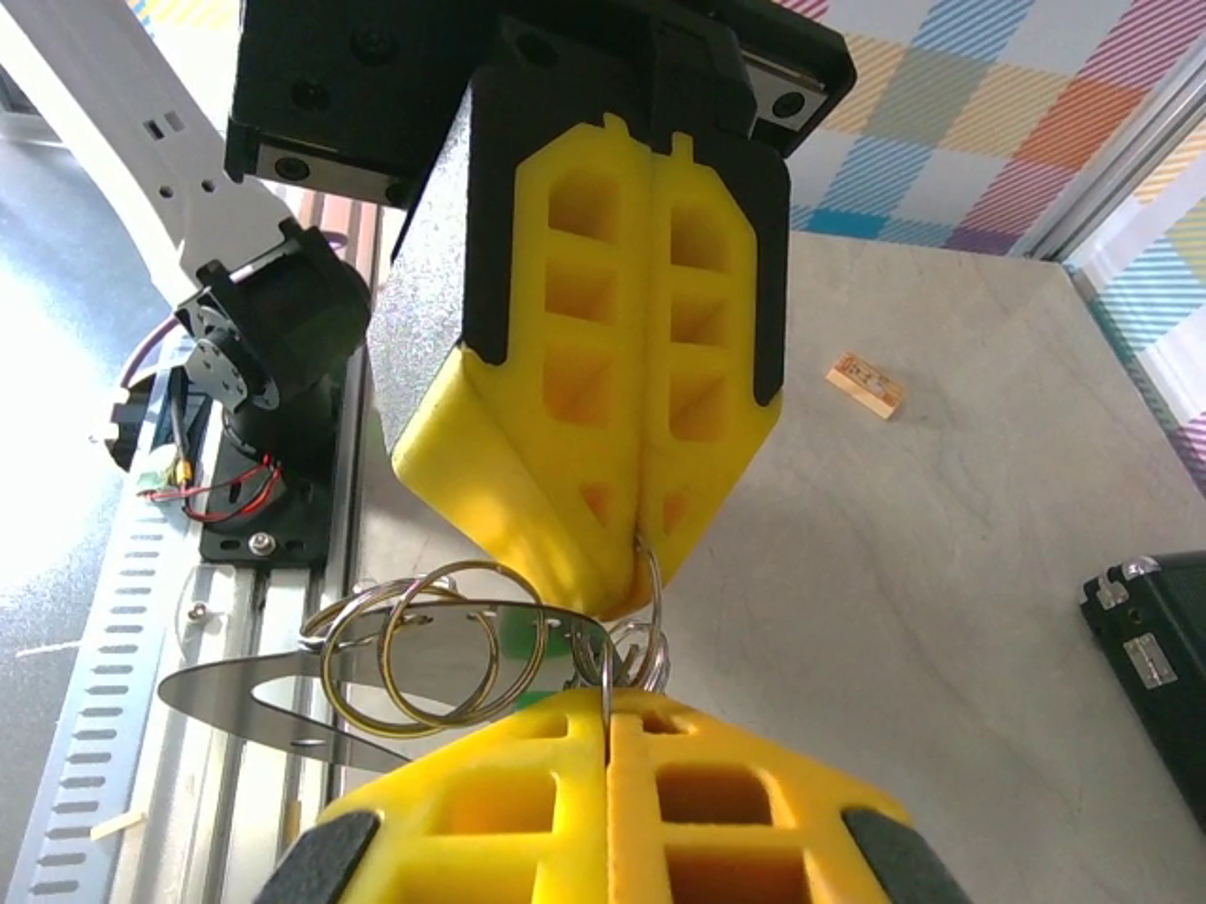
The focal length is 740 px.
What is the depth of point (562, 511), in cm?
9.2
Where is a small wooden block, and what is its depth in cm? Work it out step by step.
Pixel: (852, 375)
Edge pixels: (837, 364), (897, 406)
Size in the image = sqrt((897 - 837)^2 + (406 - 364)^2) = 73 px
True size: about 5.9 cm
Distance = focal length * true size / size in the image = 740 * 5.9 / 73 = 59.8 cm
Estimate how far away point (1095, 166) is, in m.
0.763
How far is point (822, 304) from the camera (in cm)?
67.2
